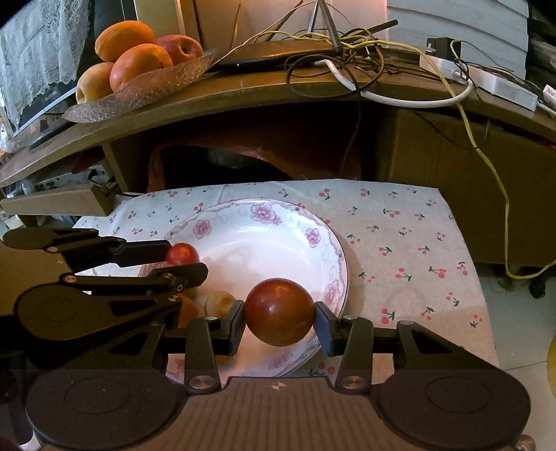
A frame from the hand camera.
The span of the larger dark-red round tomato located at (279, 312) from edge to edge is 3.7 centimetres.
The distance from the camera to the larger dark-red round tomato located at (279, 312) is 12.1 centimetres.
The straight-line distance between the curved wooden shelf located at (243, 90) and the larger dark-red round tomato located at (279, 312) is 22.9 centimetres.
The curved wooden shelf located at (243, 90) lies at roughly 23.5 centimetres from the camera.
